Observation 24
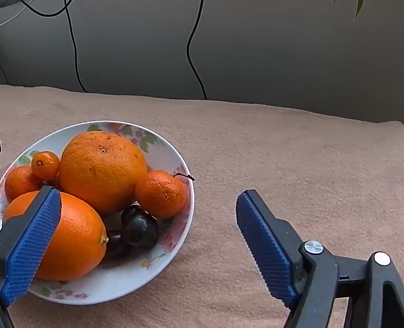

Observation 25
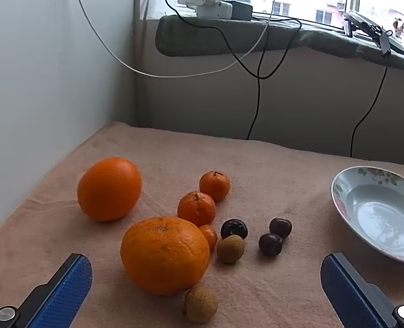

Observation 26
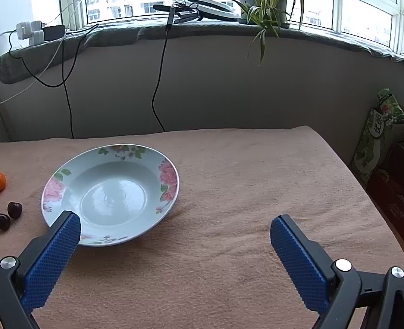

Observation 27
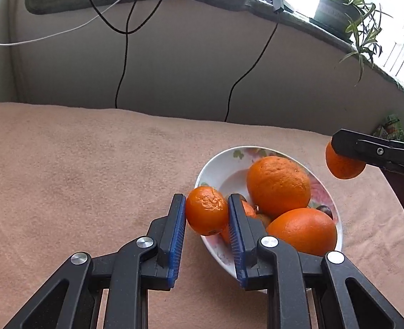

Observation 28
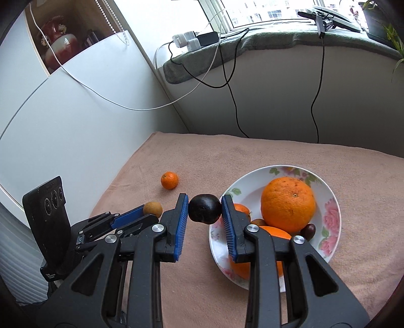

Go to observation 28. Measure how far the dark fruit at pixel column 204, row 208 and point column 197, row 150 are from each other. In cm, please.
About 26.5 cm.

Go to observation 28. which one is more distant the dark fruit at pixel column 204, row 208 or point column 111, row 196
Point column 111, row 196.

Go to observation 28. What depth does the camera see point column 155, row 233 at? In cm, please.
About 7.2 cm.

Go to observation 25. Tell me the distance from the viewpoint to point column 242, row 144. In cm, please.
About 44.4 cm.

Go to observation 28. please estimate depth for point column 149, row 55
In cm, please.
About 44.6 cm.

